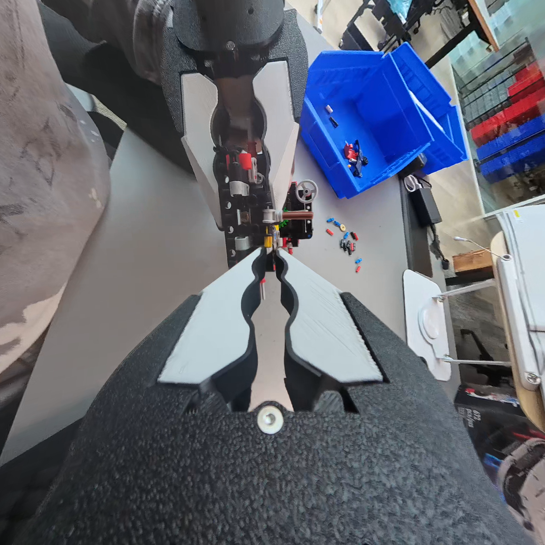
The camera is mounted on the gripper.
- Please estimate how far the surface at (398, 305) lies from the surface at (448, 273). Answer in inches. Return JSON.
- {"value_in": 91.4}
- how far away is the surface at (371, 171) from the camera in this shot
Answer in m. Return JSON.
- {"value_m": 0.542}
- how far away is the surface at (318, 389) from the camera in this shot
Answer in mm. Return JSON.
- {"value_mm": 68}
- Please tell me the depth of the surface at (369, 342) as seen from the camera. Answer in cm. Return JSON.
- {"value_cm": 7.5}
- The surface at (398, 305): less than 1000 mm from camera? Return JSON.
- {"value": true}
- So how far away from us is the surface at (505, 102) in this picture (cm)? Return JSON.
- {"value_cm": 368.1}
